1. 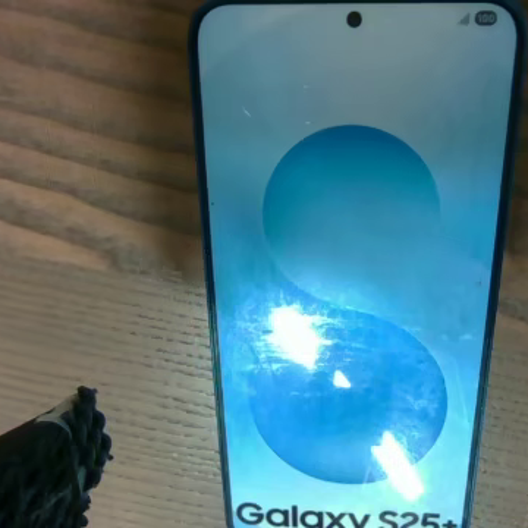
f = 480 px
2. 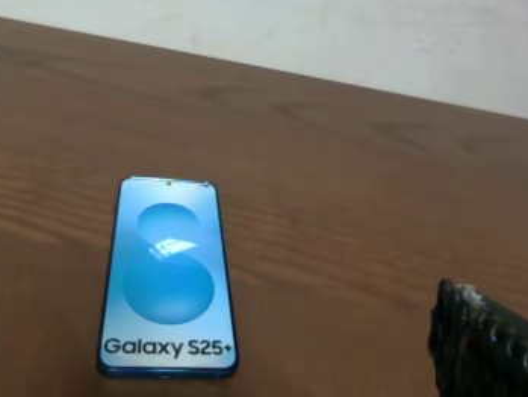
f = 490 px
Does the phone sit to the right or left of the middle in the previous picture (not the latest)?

right

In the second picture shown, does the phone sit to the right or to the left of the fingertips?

left

